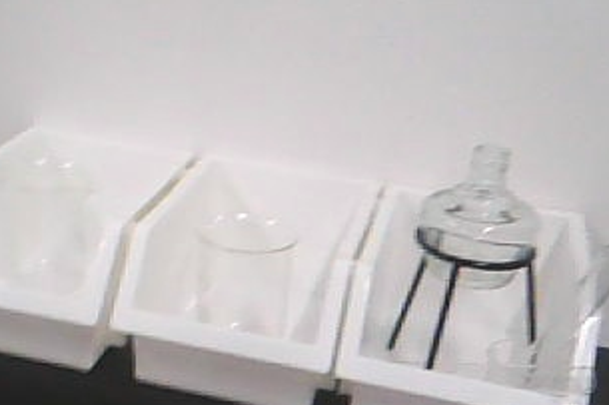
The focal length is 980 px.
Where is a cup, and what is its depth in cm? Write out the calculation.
Pixel: (244, 260)
Endpoints: (197, 265), (290, 278)
Size in the image = √((290 − 197)² + (278 − 265)²) = 94 px
Actual size ≈ 6.9 cm
Distance from the camera = focal length × actual size / size in the image = 980 × 6.9 / 94 = 71.9 cm
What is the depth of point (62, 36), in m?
0.847
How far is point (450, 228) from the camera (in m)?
0.655
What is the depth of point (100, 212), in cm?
86.5
